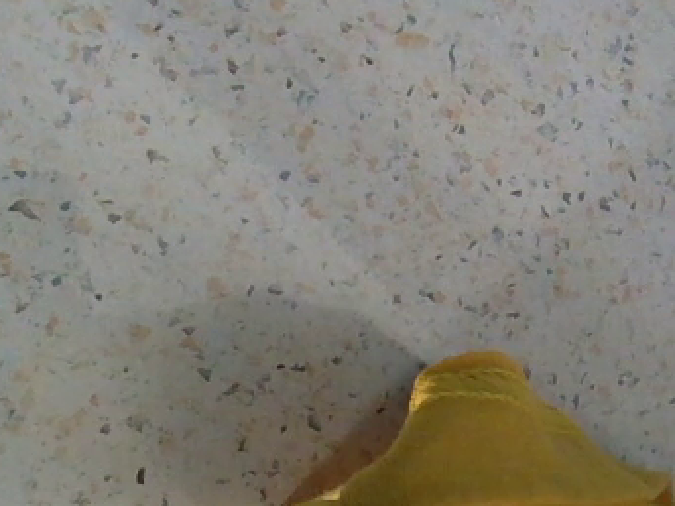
Prompt: As seen in the photo, which lies farther from the camera: the spot at (30, 388) or the spot at (363, 111)?
Response: the spot at (363, 111)

Prompt: Of the spot at (548, 384) and the spot at (71, 219), is the latter farther from the camera? True or false?
Response: false

Prompt: What depth would a depth sensor at the camera report for the spot at (69, 119)?
Response: approximately 14.1 cm

